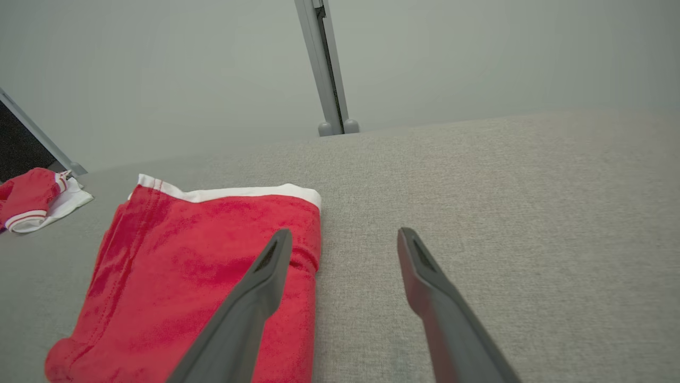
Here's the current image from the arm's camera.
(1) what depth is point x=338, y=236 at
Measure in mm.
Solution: It's about 229 mm away.
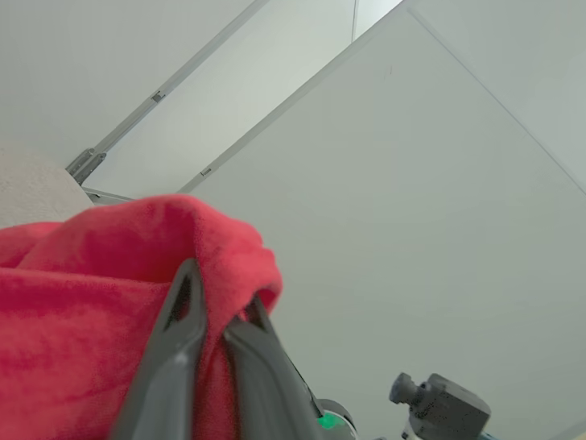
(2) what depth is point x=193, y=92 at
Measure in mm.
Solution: It's about 1259 mm away.
